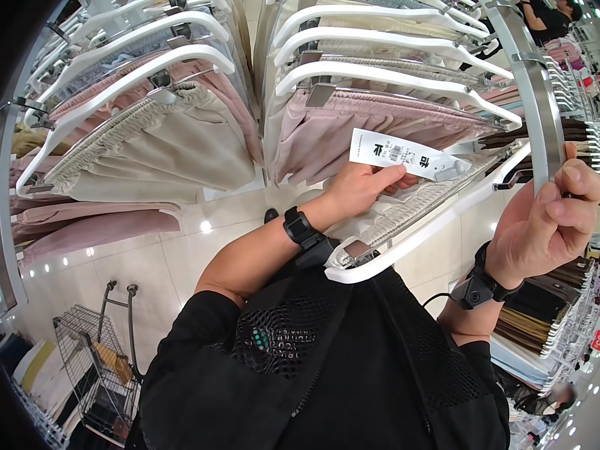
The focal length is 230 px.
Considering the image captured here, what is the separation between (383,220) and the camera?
26.9 centimetres

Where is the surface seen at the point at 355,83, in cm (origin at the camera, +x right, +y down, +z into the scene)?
(7.3, -20.4, 27.9)

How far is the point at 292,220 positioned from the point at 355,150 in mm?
130

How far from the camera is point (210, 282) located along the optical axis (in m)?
0.34

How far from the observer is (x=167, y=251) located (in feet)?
4.75

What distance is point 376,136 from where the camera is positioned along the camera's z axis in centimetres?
28.1

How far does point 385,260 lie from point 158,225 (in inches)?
38.13

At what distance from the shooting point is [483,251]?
0.21 m

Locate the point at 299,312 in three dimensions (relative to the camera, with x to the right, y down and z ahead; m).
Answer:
(-0.002, 0.093, 0.232)

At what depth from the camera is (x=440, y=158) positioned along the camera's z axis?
27.2cm

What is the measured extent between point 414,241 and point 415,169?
161 millimetres

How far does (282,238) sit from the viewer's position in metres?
0.33

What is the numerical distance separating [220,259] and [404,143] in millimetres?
327

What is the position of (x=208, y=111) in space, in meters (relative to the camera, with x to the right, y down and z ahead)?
(-0.124, -0.148, 0.261)

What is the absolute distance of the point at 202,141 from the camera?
1.191ft

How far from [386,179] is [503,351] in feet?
6.03

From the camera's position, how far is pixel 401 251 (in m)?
0.18
